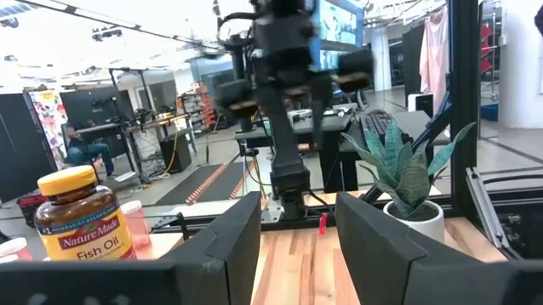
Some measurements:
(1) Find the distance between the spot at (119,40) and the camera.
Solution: Approximately 455.9 cm.
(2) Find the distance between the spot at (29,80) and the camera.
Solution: Approximately 426.2 cm.
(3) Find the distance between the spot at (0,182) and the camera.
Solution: Approximately 392.5 cm.
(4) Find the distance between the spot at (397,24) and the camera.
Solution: Approximately 435.2 cm.
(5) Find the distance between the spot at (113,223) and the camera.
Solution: Approximately 28.5 cm.
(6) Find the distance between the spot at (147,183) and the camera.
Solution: Approximately 414.5 cm.
